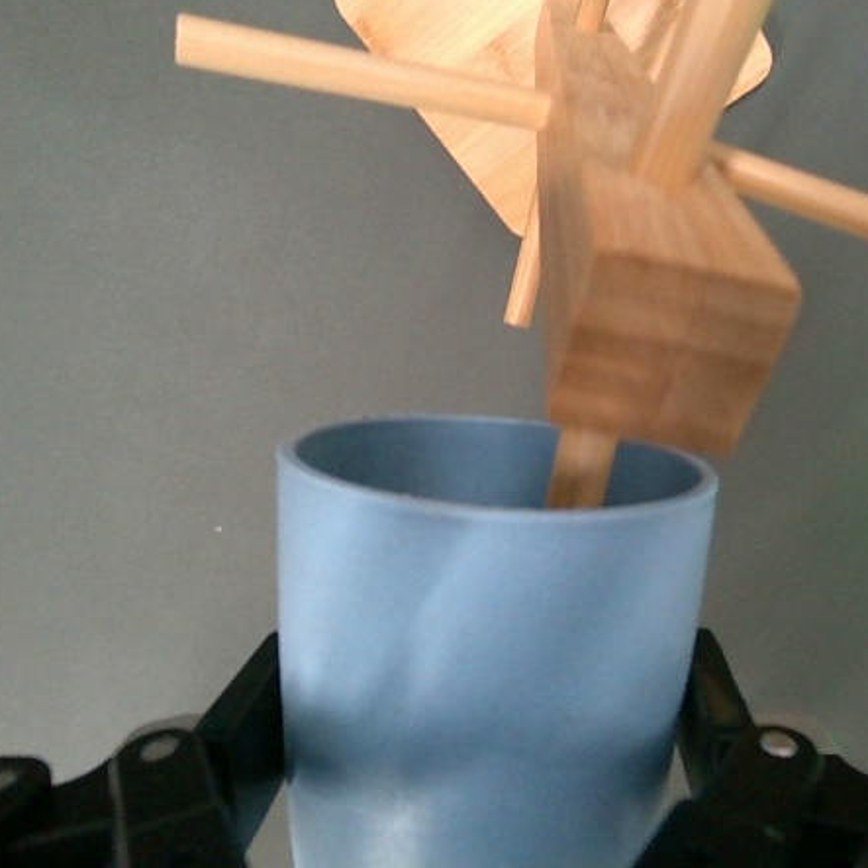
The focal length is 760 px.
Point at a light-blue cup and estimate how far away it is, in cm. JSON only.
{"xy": [486, 643], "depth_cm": 9.9}
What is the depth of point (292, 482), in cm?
11.0
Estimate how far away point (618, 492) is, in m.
0.158
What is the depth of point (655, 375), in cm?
9.5
